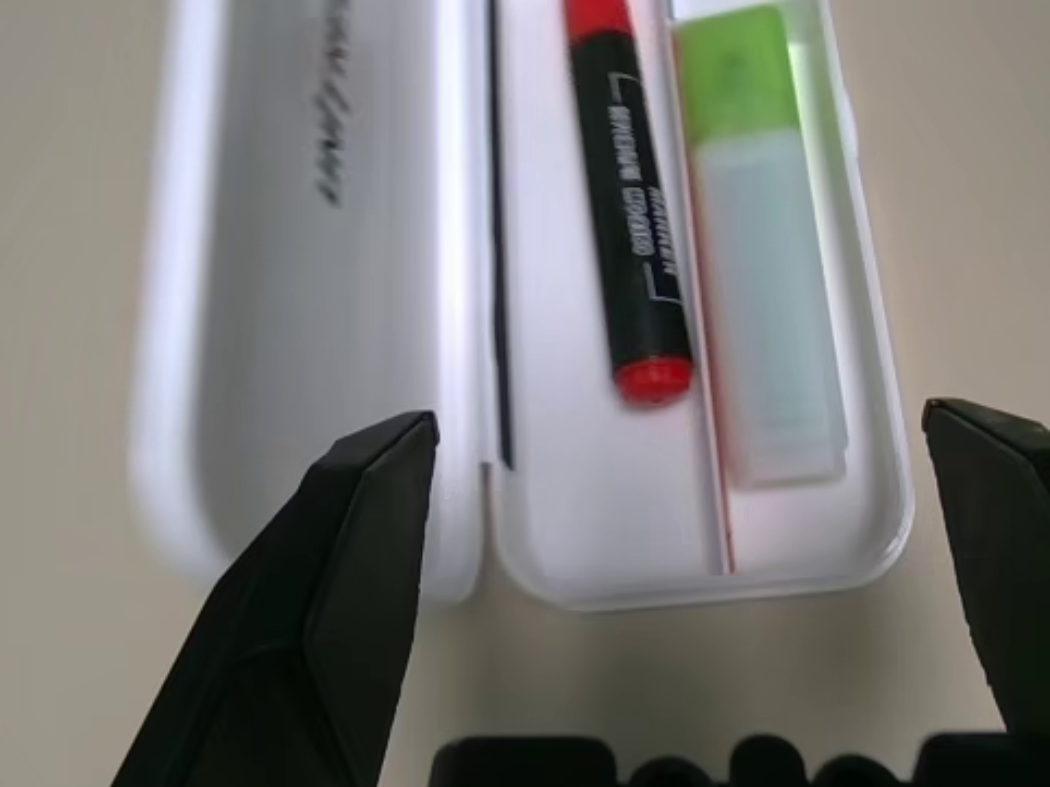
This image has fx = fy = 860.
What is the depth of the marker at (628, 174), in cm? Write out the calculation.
Actual size ~ 1.6 cm
Edges: (587, 180), (656, 170)
Apparent size = sqrt((656 - 587)**2 + (180 - 170)**2) = 70 px
Distance = focal length * actual size / apparent size = 860 * 1.6 / 70 = 19.7 cm
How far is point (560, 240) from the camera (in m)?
0.21
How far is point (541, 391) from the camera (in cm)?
19.6
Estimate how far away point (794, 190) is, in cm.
19.2
